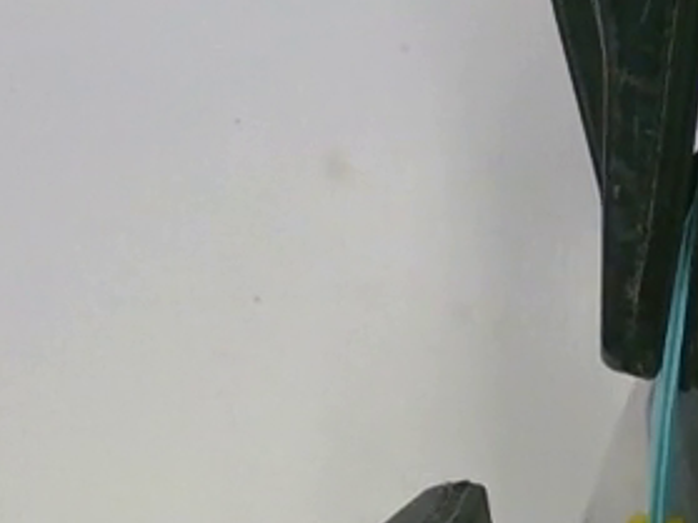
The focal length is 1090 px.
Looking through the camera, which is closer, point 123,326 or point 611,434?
point 611,434

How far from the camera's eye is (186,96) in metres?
0.590

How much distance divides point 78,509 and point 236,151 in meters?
0.182

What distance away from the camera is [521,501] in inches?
16.43

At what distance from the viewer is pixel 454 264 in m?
0.484

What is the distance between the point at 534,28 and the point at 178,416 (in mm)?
243

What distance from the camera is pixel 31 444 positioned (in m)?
0.520

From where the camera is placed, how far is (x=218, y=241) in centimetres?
53.7

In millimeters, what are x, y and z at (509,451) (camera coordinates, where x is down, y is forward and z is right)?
(76, 430, 63)

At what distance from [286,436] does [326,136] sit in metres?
0.152

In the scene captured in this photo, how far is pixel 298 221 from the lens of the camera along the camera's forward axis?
52.6 cm

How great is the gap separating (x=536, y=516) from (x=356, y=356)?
11.1 centimetres

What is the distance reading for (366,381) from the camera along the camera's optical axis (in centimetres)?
47.1

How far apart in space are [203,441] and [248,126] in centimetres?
16.3

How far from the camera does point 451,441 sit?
442 millimetres

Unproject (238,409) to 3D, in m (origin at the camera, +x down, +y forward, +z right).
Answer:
(0.064, 0.488, -0.045)

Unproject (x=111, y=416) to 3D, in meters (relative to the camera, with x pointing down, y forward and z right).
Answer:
(0.070, 0.511, -0.101)

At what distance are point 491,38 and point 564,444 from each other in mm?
213

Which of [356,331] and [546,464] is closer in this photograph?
[546,464]

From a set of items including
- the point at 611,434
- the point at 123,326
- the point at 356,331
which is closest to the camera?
the point at 611,434

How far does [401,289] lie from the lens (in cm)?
48.7

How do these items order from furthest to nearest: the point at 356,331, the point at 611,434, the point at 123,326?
the point at 123,326 > the point at 356,331 > the point at 611,434
